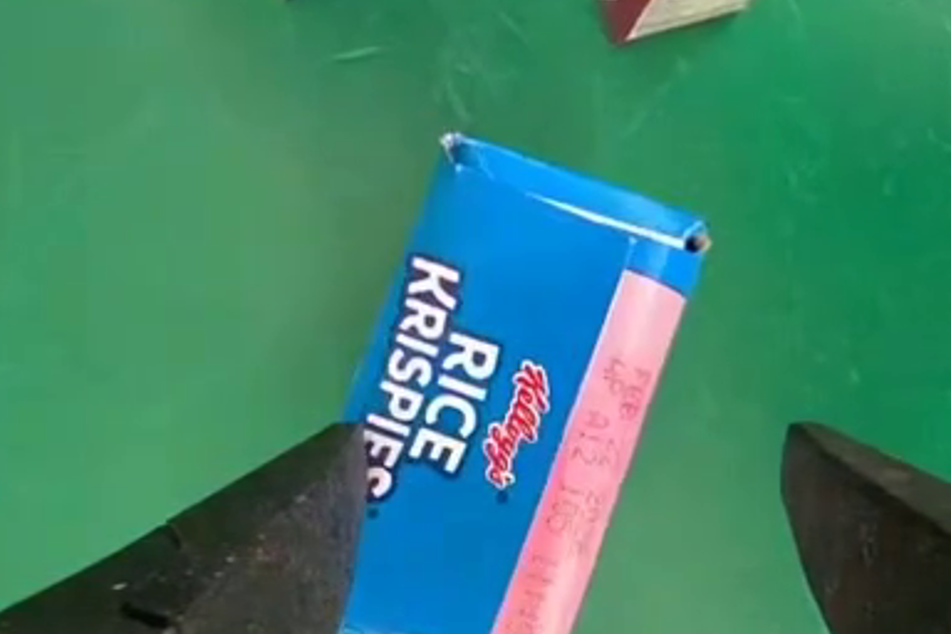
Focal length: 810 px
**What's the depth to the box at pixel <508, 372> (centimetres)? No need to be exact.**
12

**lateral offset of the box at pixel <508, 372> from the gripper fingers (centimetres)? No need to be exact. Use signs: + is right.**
-1

